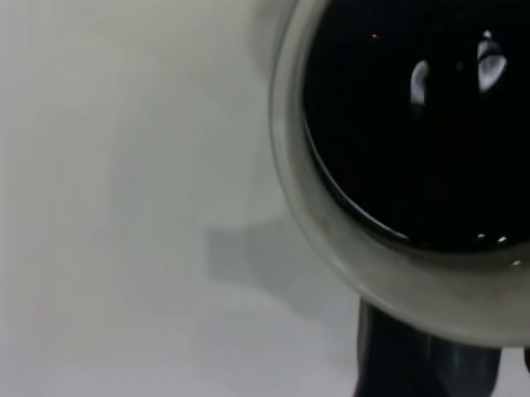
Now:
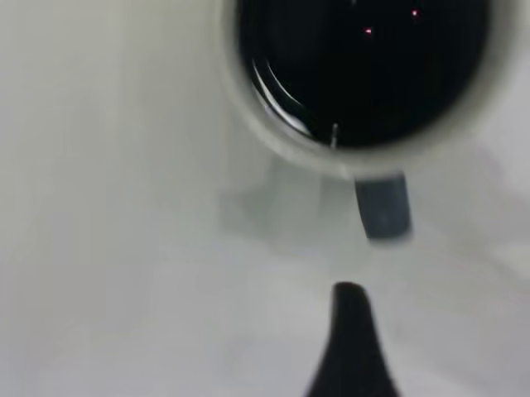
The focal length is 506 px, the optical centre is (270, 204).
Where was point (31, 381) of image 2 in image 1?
[20, 215]
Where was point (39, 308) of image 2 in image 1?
[38, 93]
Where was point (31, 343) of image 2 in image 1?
[24, 153]
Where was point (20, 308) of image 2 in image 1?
[9, 92]
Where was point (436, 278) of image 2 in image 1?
out of view
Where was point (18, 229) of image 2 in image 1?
out of view
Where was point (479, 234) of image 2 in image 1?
out of view
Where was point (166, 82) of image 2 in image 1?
out of view
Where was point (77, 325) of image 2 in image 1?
[94, 125]
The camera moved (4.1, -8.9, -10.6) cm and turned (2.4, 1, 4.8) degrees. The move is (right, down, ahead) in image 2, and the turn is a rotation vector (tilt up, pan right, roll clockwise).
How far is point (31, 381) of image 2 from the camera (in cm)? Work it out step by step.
Match in image 1: (20, 215)
Lens distortion: small
Corrected for the turn = (20, 215) rotated by (-2.4, -1, -4.8) degrees = (11, 258)
Parallax in y = 258 − 381 = -123 px
Pixels from centre = 258 − 204 = 54 px
Depth = (focal length × move down − pixels from centre × move ahead) / parallax = (506 × (-8.9) − 54 × (-10.6)) / (-123) = (-4503.4 − (-572.4)) / (-123) = -3931 / (-123) = 32.0 cm
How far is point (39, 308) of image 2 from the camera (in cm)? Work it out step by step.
Match in image 1: (38, 93)
Lens distortion: small
Corrected for the turn = (38, 93) rotated by (-2.4, -1, -4.8) degrees = (21, 134)
Parallax in y = 134 − 308 = -174 px
Pixels from centre = 134 − 204 = -70 px
Depth = (focal length × move down − pixels from centre × move ahead) / parallax = (506 × (-8.9) − (-70) × (-10.6)) / (-174) = (-4503.4 − 742) / (-174) = -5245.4 / (-174) = 30.1 cm
